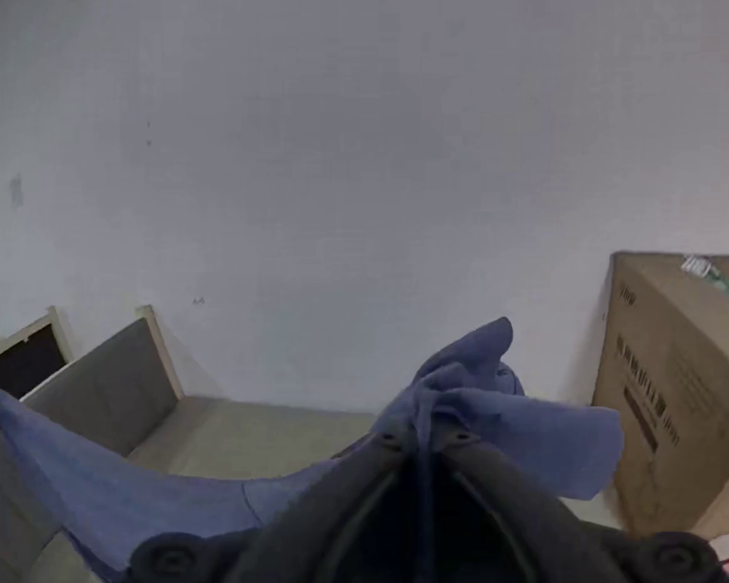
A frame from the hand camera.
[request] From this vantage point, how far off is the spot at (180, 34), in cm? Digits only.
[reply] 81.1
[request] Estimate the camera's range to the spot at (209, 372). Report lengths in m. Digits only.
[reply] 1.255
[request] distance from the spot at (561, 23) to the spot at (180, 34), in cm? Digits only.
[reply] 106.7
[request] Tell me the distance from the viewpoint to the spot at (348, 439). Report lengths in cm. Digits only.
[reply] 101.1
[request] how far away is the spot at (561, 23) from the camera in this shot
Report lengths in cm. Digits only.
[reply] 57.1
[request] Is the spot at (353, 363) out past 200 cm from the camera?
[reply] No.
